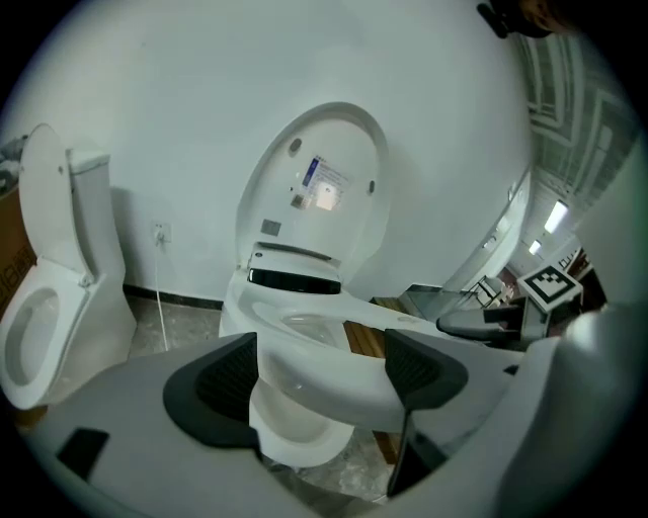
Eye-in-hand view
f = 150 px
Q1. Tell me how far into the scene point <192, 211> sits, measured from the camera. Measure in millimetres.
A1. Approximately 417 mm.

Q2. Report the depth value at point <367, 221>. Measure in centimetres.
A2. Approximately 51.5 cm.

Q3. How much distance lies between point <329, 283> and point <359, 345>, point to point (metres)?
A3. About 0.607 m.

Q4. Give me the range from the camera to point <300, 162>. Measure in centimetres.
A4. Estimated at 36.7 cm.

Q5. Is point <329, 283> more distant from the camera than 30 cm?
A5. Yes.

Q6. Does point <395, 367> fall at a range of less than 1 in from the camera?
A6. No.

